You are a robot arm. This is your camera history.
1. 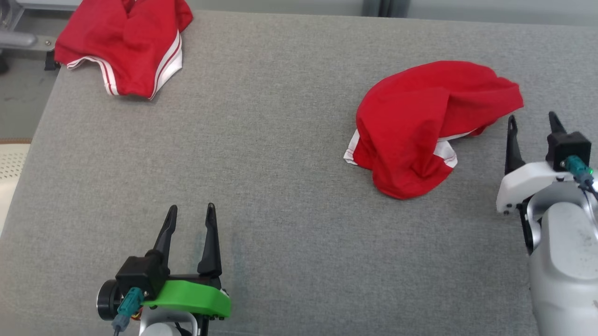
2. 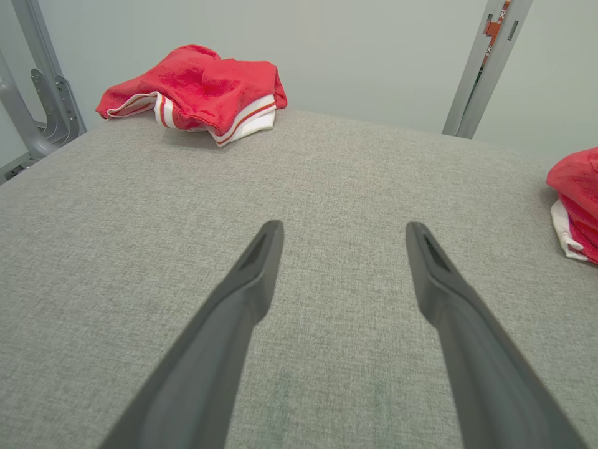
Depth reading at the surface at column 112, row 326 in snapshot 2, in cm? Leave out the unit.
17.7
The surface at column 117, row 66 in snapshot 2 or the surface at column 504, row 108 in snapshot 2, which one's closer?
surface at column 504, row 108 in snapshot 2
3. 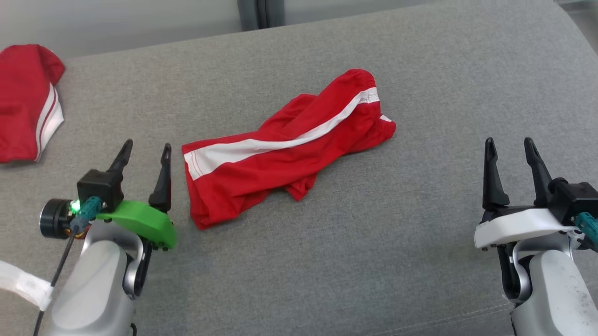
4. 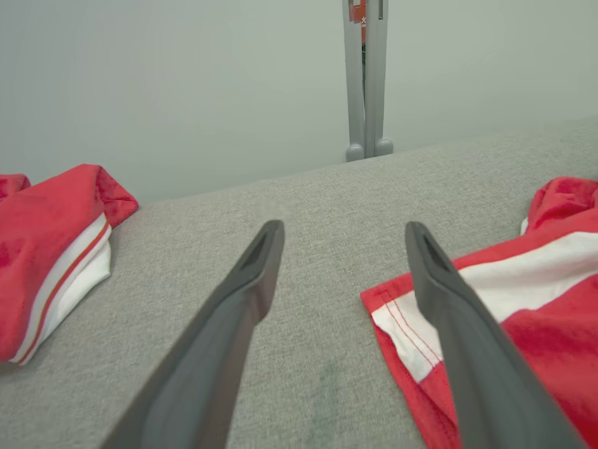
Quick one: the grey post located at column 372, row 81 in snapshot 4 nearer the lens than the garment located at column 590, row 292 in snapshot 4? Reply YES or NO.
NO
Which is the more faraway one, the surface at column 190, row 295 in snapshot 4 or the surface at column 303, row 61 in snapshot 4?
surface at column 303, row 61 in snapshot 4
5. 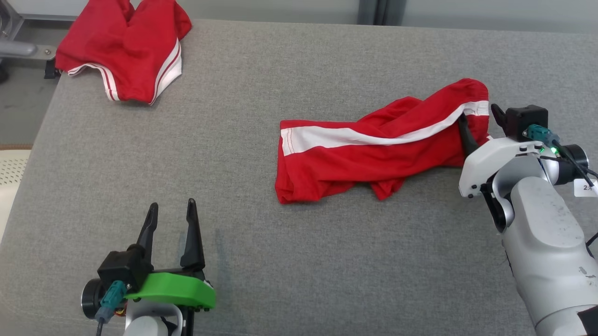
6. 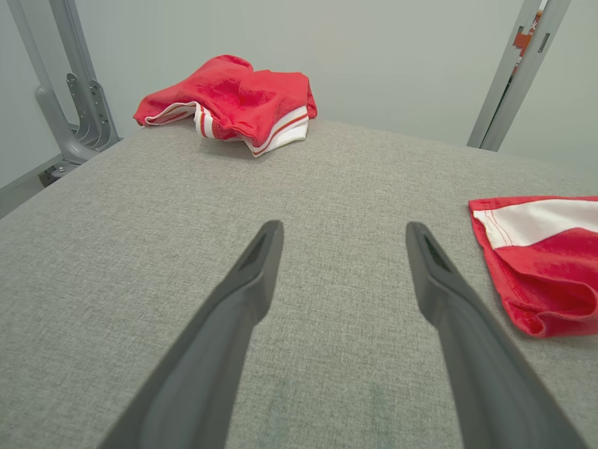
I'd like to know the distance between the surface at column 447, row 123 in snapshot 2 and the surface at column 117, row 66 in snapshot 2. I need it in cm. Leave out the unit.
79.8
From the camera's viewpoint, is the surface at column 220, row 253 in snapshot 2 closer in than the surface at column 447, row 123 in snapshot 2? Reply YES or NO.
YES
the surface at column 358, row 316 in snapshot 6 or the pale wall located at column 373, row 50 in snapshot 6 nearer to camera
surface at column 358, row 316 in snapshot 6
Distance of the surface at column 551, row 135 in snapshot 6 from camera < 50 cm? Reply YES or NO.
NO
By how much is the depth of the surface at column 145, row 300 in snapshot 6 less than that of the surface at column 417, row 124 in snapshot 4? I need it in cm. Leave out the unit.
42.7
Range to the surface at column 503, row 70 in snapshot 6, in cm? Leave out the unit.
55.2
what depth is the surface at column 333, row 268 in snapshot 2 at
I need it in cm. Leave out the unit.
20.4
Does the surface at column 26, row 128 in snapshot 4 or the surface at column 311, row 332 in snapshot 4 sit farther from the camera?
surface at column 26, row 128 in snapshot 4
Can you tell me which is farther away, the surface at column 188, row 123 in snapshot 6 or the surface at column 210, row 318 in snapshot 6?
surface at column 188, row 123 in snapshot 6
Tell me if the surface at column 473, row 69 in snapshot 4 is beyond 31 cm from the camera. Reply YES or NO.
YES
